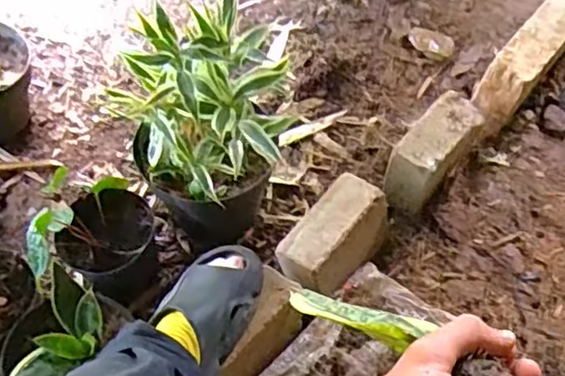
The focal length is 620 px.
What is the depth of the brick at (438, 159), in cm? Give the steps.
Endpoints: (471, 102), (387, 202)
Actual size ~ 21.9 cm
Size in the image = sqrt((471 - 387)**2 + (202 - 102)**2) = 131 px
Distance = focal length * actual size / size in the image = 620 * 21.9 / 131 = 103.6 cm
